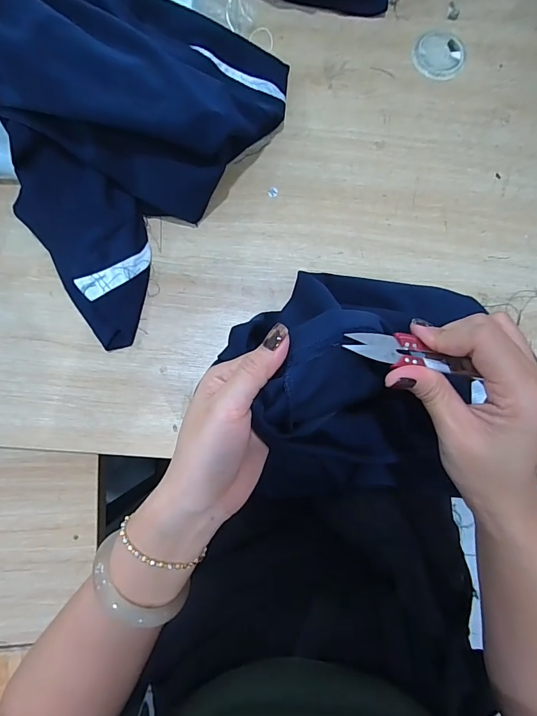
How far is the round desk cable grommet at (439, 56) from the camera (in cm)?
47.0
